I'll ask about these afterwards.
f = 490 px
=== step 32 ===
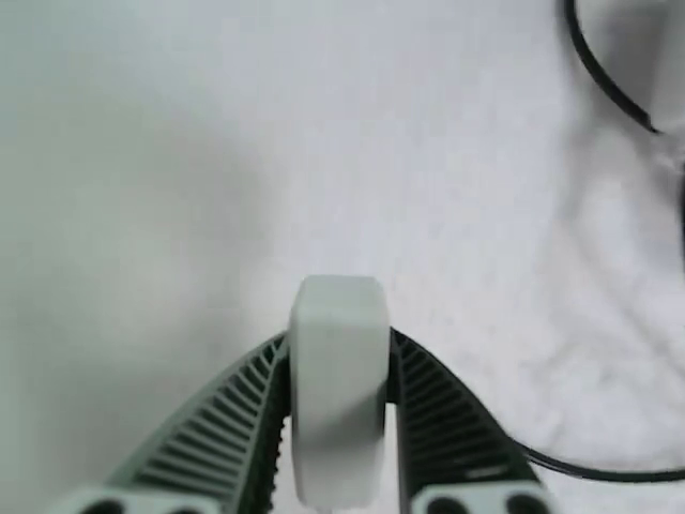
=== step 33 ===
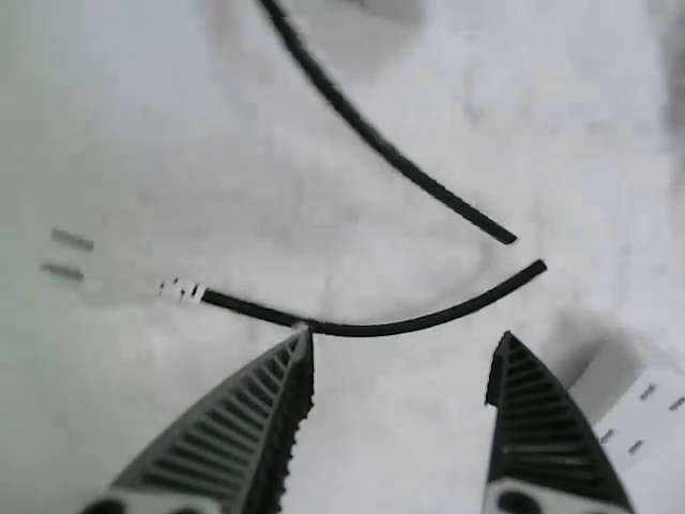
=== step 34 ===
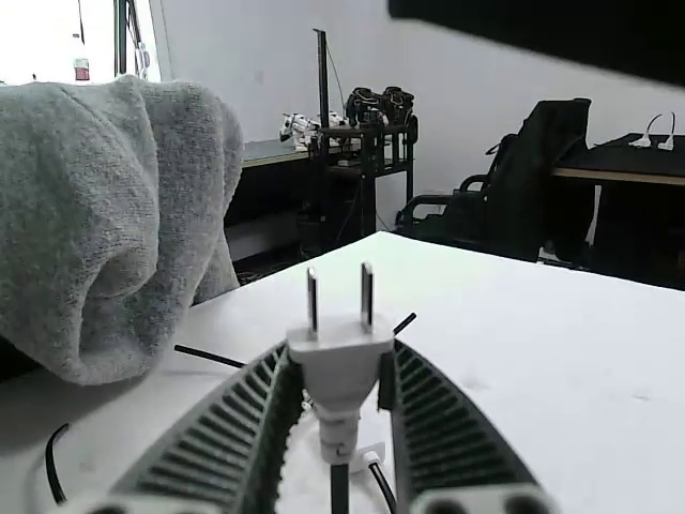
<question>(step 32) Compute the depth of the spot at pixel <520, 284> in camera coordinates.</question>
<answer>Around 18.1 centimeters.</answer>
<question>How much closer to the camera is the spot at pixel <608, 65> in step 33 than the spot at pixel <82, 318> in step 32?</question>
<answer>5.1 centimeters.</answer>
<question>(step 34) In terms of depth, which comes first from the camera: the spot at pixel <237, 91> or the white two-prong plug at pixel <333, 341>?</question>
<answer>The white two-prong plug at pixel <333, 341>.</answer>
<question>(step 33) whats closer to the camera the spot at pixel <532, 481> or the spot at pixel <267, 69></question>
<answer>The spot at pixel <532, 481>.</answer>
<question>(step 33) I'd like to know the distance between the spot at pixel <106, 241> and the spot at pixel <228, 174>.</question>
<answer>Around 4.9 centimeters.</answer>
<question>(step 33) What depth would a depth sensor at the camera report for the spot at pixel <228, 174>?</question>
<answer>Around 16.1 centimeters.</answer>
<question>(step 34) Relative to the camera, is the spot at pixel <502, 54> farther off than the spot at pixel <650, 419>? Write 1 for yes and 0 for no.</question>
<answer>1</answer>
